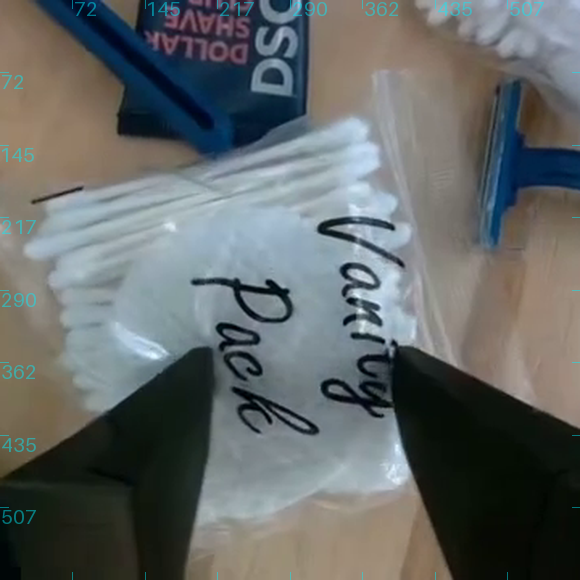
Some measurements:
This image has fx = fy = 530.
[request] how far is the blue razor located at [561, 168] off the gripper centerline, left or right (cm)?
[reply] 5.7 cm right.
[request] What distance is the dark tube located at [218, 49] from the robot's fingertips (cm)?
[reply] 7.9 cm.
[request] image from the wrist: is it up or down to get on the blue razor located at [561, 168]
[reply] Up.
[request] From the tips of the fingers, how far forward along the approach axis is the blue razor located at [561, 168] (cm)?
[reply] 2.4 cm.
